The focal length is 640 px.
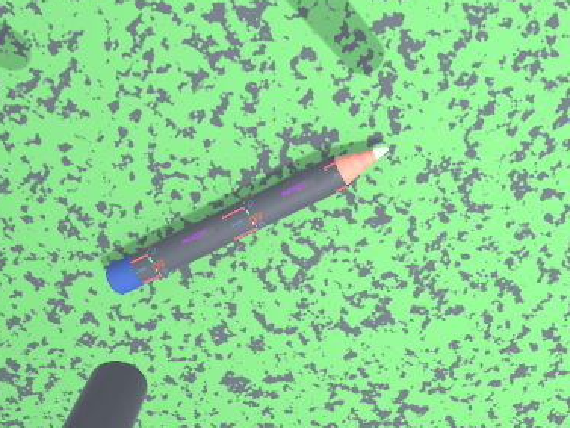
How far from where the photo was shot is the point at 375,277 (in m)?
0.305

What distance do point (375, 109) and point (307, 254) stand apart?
0.076 m

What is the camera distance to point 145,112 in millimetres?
282

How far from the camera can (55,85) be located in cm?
28.0

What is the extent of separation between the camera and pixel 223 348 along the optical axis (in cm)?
32.7

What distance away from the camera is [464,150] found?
0.278 meters

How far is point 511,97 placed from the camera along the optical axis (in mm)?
267

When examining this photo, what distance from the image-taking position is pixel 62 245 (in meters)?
0.310

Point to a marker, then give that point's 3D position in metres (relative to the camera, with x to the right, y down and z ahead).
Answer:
(239, 220), at (-0.019, 0.003, 0.282)

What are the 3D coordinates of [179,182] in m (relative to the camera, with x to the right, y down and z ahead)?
(-0.047, -0.014, 0.293)

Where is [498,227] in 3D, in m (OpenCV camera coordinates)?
(0.098, 0.006, 0.291)

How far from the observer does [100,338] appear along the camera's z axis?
32.9 cm

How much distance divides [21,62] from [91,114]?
3.4 centimetres
